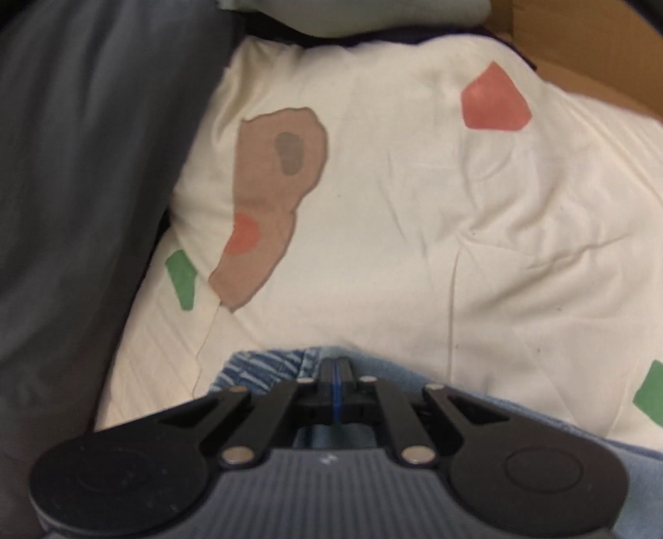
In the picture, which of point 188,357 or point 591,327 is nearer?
point 591,327

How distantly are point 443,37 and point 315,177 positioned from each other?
166 millimetres

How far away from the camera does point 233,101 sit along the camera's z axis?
0.218 meters

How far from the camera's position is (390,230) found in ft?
0.630

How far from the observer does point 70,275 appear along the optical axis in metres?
0.179

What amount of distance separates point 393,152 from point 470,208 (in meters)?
0.065

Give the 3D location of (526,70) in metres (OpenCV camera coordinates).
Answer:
(0.163, -0.181, 0.165)

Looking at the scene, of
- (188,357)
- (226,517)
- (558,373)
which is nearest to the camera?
(226,517)

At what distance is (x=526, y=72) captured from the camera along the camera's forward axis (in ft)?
0.540

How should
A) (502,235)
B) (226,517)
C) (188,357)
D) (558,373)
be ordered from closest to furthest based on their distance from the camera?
(226,517) → (558,373) → (502,235) → (188,357)

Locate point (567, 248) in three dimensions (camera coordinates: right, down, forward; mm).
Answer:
(173, -28, 173)

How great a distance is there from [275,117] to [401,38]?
13.2 centimetres

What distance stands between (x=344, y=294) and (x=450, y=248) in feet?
0.248

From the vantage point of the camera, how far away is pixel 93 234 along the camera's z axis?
189 mm

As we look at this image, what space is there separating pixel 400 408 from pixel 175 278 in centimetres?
22.3

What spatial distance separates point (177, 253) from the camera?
242 mm

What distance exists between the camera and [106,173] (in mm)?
185

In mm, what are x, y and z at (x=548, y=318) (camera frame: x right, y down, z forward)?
(144, 21, 164)

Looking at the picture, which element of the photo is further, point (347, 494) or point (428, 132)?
point (428, 132)

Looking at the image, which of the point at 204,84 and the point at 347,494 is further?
the point at 204,84

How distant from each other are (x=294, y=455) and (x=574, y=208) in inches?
10.01

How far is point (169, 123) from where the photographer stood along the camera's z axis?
0.655 feet

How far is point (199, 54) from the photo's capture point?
0.181 meters
